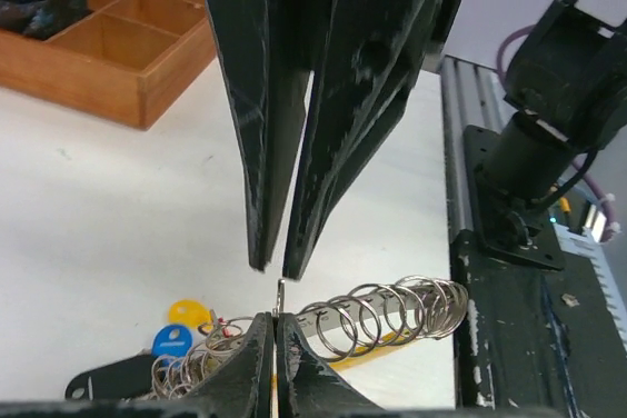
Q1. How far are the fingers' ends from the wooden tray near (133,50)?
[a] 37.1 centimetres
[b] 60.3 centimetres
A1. [a] 37.1 centimetres

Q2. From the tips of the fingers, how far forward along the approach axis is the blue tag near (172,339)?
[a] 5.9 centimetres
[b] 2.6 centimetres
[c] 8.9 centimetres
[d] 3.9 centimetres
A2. [d] 3.9 centimetres

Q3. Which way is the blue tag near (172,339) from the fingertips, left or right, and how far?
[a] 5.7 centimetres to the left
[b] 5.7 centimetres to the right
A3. [a] 5.7 centimetres to the left

